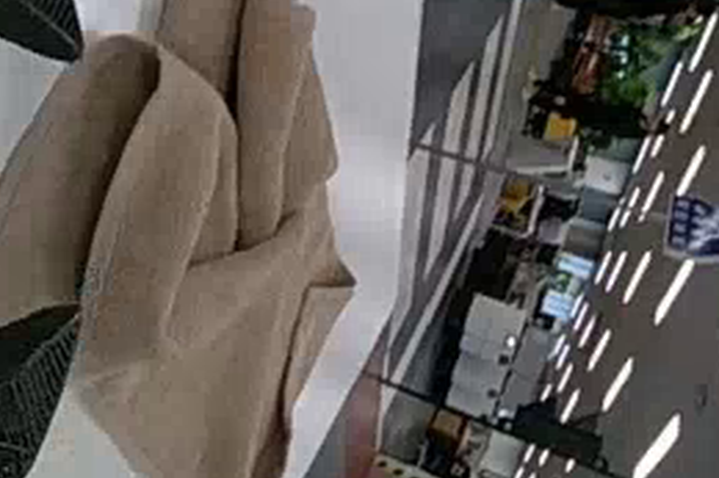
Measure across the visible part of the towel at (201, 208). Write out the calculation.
Actual size ≈ 26.0 cm
Endpoints: (94, 424), (303, 7)
Size in pixels = √((303 − 94)² + (424 − 7)²) = 466 px
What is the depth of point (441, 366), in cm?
872.7
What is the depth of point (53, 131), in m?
0.245
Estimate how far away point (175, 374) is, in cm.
39.3
